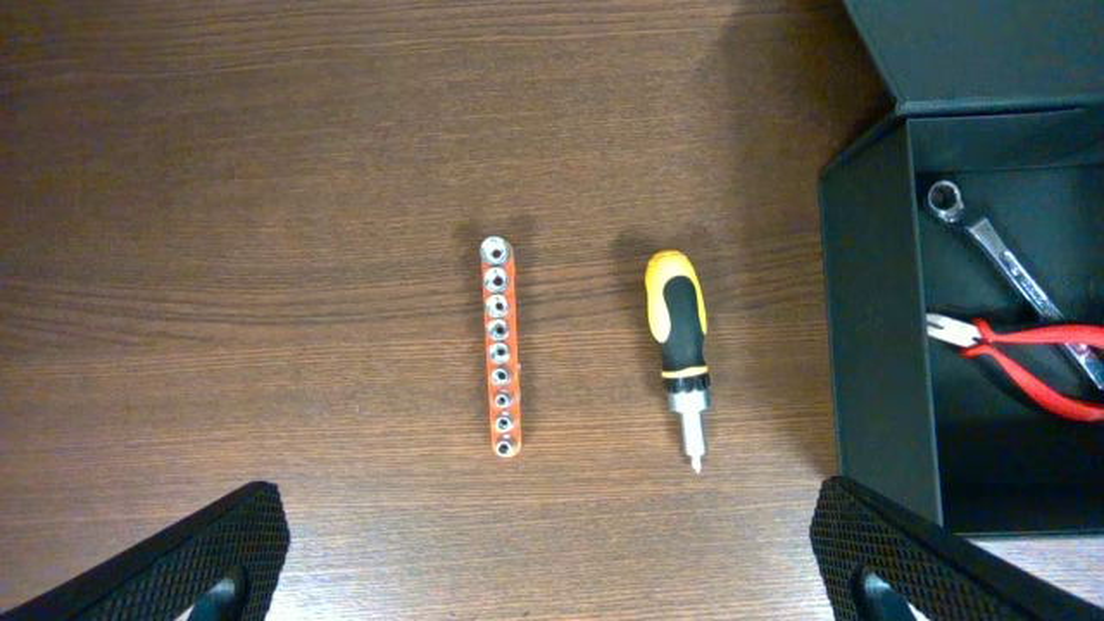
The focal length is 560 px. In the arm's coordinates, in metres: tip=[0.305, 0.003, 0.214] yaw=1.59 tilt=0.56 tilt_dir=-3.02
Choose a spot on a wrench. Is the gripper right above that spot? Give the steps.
Wrench: at (944, 195)
Where the gripper would land: (576, 414)
Gap right in the image ≈ 0.205 m
Gap up in the image ≈ 0.124 m
Image right, in the arm's axes = (cos(yaw), sin(yaw)) = (cos(1.59), sin(1.59)) = (-0.019, 1.000)
Image up, in the arm's axes = (-sin(yaw), cos(yaw)) = (-1.000, -0.019)
Move = gap right * image right + gap up * image up = 0.205 * (-0.019, 1.000) + 0.124 * (-1.000, -0.019) = (-0.128, 0.203) m
Goal = tip + move = (0.305, 0.003) + (-0.128, 0.203) = (0.177, 0.206) m
Length of the move = sqrt((-0.128)^2 + 0.203^2) = 0.240 m
Lined up (within 0.02 m)? 0.240 >= 0.02, so no
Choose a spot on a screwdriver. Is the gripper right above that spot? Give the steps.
Screwdriver: at (677, 302)
Where the gripper would land: (576, 414)
Gap right in the image ≈ 0.051 m
Gap up in the image ≈ 0.060 m
Image right, in the arm's axes = (cos(yaw), sin(yaw)) = (cos(1.59), sin(1.59)) = (-0.019, 1.000)
Image up, in the arm's axes = (-sin(yaw), cos(yaw)) = (-1.000, -0.019)
Move = gap right * image right + gap up * image up = 0.051 * (-0.019, 1.000) + 0.060 * (-1.000, -0.019) = (-0.061, 0.050) m
Goal = tip + move = (0.305, 0.003) + (-0.061, 0.050) = (0.244, 0.053) m
Length of the move = sqrt((-0.061)^2 + 0.050^2) = 0.079 m
Lined up (within 0.02 m)? 0.079 >= 0.02, so no
